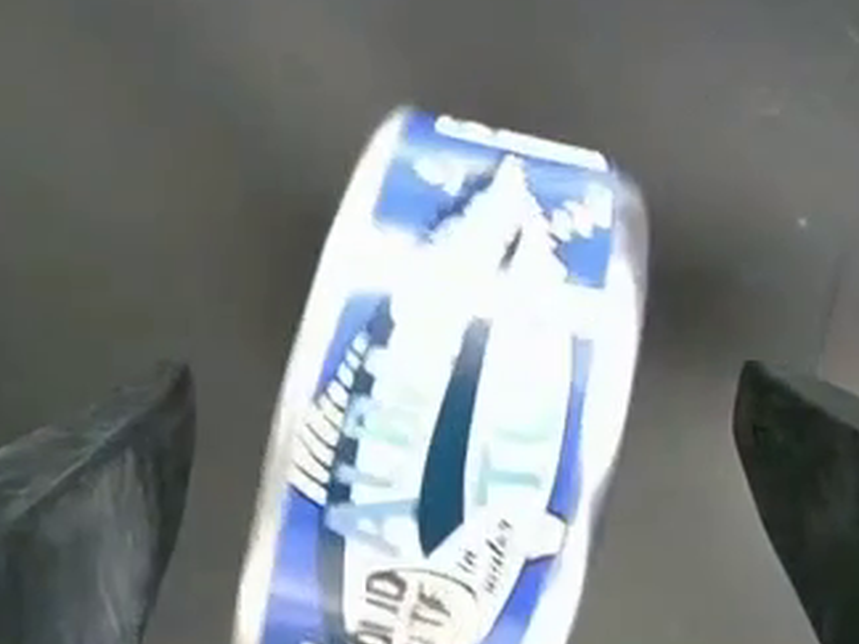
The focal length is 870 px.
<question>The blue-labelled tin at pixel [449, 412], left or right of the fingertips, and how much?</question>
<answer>left: 0.6 cm</answer>
